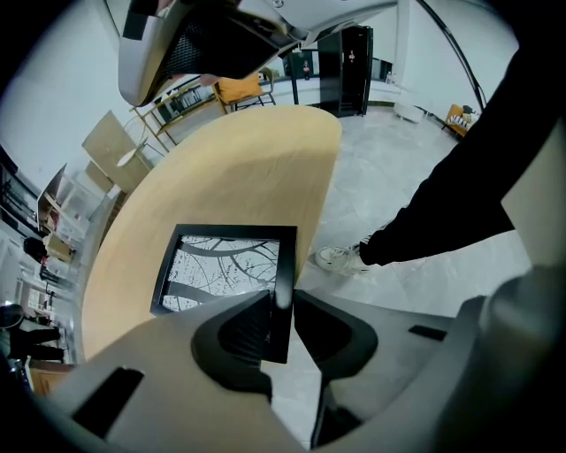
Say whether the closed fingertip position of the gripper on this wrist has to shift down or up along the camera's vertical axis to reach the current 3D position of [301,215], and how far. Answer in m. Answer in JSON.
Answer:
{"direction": "up", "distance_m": 0.066}

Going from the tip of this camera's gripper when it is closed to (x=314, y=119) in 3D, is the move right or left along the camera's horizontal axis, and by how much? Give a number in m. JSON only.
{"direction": "right", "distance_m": 0.070}

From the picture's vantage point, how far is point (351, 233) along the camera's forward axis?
0.608 m

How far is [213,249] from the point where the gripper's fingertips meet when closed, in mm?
85

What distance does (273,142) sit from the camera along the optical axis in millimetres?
229

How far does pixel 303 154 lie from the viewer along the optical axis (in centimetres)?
19.7

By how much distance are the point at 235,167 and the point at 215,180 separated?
41 mm

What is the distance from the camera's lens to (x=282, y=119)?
28.6cm

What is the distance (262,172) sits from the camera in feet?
0.623

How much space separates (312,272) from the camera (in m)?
0.574

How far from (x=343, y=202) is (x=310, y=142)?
0.555m

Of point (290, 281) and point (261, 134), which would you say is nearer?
point (290, 281)

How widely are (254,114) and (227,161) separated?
0.269 metres

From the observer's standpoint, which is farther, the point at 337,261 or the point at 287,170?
the point at 337,261

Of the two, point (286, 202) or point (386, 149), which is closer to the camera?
point (286, 202)

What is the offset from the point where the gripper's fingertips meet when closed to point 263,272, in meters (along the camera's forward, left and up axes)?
(0.005, 0.024, 0.013)

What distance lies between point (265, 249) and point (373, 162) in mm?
1073

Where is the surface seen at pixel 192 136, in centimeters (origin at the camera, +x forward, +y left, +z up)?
(36.1, 31.1, 31.4)

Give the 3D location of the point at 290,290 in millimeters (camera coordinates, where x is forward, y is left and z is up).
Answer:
(105, -7, -53)

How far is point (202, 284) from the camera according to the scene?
0.115 meters

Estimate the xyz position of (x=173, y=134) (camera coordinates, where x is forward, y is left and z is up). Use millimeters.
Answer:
(1077, 1220, 1050)

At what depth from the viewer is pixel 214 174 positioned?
209mm

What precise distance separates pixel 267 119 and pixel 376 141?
1.162m

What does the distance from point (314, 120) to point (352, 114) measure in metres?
1.574

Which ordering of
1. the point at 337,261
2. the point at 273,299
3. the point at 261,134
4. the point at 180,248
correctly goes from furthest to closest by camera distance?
the point at 337,261, the point at 261,134, the point at 180,248, the point at 273,299

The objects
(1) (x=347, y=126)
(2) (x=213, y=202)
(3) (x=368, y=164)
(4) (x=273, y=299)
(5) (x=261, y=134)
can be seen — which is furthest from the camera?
(1) (x=347, y=126)

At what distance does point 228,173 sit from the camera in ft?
0.665
